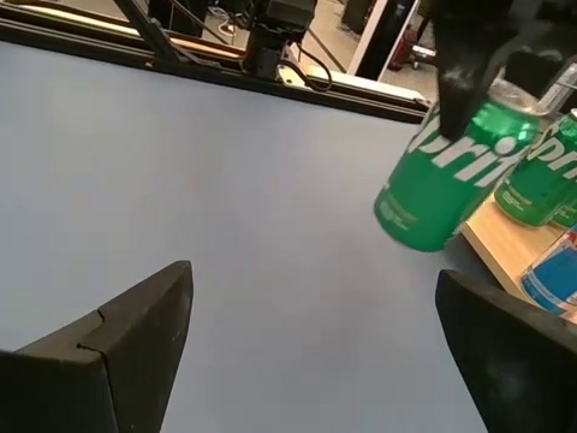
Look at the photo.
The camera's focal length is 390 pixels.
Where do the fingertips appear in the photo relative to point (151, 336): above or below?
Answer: above
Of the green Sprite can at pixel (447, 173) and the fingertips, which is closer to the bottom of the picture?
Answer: the fingertips
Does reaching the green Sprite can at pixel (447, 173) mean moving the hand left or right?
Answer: right
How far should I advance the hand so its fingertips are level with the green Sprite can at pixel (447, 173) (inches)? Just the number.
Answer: 5.6
